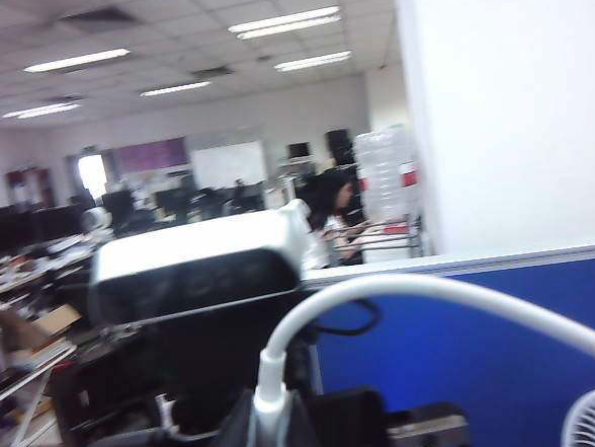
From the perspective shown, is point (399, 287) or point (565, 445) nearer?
point (399, 287)

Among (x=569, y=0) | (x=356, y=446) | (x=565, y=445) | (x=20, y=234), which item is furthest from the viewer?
(x=20, y=234)

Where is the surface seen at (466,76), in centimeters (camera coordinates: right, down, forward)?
(56.6, -49.0, 152.2)

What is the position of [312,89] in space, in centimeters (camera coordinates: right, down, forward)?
(19.9, -180.1, 619.2)

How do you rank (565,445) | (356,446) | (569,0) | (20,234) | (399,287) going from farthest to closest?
(20,234), (569,0), (565,445), (356,446), (399,287)

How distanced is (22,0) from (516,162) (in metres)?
3.49

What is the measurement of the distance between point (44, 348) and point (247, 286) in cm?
341.4

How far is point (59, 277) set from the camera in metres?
3.91

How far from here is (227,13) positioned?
4.04 meters

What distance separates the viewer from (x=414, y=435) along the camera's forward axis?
0.598 ft

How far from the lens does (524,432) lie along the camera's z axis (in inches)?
24.38

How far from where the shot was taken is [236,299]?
16.5cm

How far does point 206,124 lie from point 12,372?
4.23m

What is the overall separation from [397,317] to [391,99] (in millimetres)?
5957

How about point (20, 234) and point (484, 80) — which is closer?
point (484, 80)

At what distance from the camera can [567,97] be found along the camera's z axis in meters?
1.49

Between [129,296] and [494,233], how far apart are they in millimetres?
1601

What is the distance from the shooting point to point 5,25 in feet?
12.12

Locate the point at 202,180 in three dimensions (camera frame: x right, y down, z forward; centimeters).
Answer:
(-127.8, -57.6, 627.1)

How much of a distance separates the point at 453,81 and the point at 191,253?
156.1cm

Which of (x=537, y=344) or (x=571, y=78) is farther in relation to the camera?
(x=571, y=78)

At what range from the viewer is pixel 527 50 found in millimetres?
1484

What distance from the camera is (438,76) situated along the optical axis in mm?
1538
